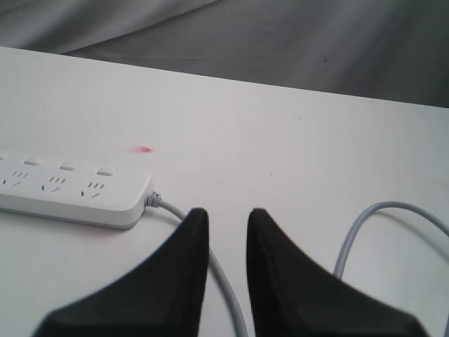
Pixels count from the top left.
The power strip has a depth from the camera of 13.9in.
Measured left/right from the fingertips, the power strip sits 5.4in left.
